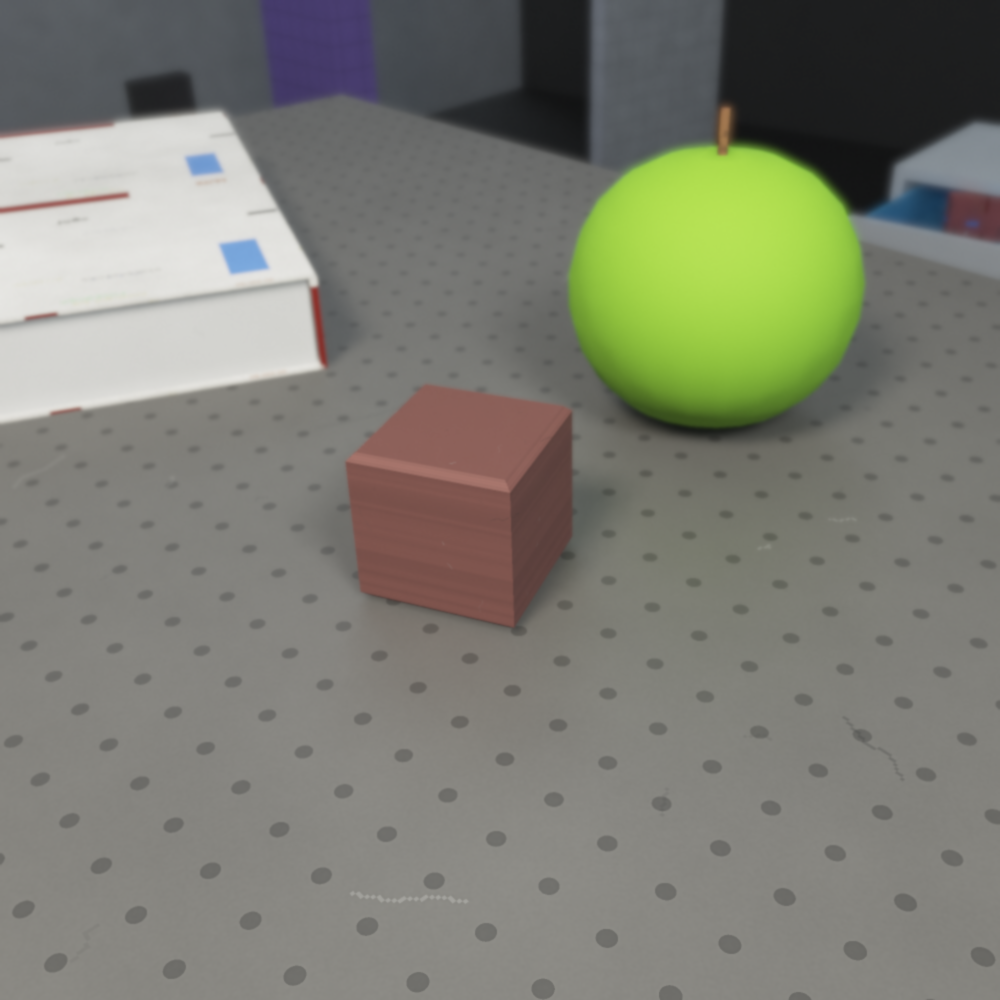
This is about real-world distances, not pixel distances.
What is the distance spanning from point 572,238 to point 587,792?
0.259 meters

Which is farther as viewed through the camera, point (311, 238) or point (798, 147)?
point (798, 147)

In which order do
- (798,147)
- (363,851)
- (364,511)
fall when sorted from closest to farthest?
(363,851) < (364,511) < (798,147)

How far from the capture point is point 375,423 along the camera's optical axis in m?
0.292

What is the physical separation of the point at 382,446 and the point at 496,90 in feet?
14.047

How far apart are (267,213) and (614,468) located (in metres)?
0.149

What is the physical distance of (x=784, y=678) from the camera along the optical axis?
205 millimetres

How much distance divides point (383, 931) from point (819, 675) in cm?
9.0

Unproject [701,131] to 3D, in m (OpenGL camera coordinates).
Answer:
(0.590, 1.078, -3.389)

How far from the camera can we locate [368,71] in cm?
218.0

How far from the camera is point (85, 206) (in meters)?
0.361

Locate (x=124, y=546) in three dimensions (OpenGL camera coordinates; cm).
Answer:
(-8.0, -1.0, -24.8)

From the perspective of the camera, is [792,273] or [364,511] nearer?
[364,511]

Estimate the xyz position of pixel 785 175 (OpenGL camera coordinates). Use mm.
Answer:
(63, 71, -254)

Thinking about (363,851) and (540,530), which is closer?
(363,851)

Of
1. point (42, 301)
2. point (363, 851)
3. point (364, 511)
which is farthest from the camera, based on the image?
point (42, 301)

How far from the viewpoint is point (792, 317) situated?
0.247 metres

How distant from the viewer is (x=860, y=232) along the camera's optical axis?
1.611 metres

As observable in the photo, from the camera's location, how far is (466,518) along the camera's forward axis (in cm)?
20.9

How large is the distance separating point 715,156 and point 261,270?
0.123 meters

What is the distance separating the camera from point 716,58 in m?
3.310

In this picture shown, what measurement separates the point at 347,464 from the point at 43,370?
0.125 metres

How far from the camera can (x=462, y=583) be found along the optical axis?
217 millimetres
